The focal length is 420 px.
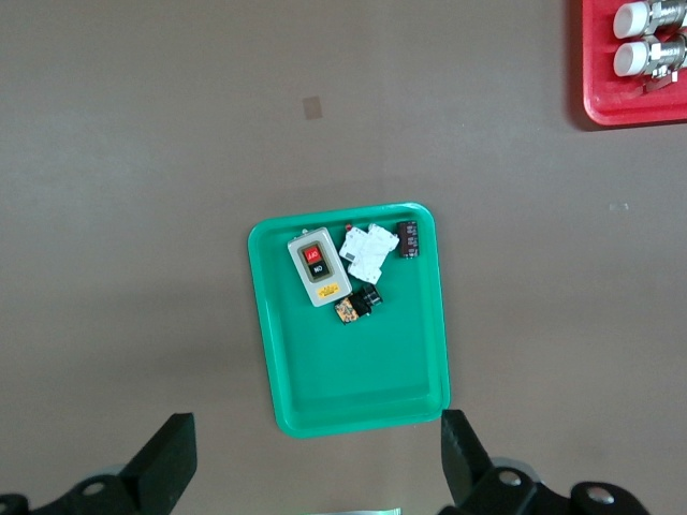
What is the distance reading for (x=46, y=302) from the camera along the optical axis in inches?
23.87

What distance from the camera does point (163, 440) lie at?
12.8cm

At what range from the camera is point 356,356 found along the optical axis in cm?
63.5

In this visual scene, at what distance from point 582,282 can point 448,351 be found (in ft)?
0.756

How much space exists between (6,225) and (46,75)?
0.217 meters

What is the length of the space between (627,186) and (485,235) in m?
0.224

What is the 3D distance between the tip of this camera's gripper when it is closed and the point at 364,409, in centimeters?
50.5

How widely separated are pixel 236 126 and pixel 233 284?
22.6 cm

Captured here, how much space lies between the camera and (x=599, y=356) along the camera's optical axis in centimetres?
65.2

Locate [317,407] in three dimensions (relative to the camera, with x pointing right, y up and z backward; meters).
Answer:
(-0.046, -0.225, -0.645)

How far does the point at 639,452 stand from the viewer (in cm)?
68.1

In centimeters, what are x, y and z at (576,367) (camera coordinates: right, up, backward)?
(36.4, -16.7, -65.4)

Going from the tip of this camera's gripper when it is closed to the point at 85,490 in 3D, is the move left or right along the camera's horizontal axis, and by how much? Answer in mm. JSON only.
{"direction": "left", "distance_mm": 54}

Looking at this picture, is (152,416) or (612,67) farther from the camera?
(152,416)

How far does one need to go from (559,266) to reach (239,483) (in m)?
0.606

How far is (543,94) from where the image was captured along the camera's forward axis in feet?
1.928

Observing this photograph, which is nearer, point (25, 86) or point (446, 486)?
point (25, 86)

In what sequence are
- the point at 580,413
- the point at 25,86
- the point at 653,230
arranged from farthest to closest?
the point at 580,413 → the point at 653,230 → the point at 25,86

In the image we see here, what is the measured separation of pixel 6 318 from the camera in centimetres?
60.8

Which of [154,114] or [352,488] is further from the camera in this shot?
[352,488]

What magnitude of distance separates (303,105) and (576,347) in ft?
1.816

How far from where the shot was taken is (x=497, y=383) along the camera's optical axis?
653 millimetres

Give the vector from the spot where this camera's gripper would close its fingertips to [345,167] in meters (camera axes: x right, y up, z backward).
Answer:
(0.008, 0.196, -0.428)

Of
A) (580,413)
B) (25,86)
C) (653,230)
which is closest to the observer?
(25,86)

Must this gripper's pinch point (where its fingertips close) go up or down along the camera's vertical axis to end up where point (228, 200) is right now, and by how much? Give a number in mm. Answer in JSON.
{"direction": "up", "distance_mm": 151}

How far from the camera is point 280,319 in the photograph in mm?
619

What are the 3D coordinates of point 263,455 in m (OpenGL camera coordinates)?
(-0.132, -0.307, -0.657)
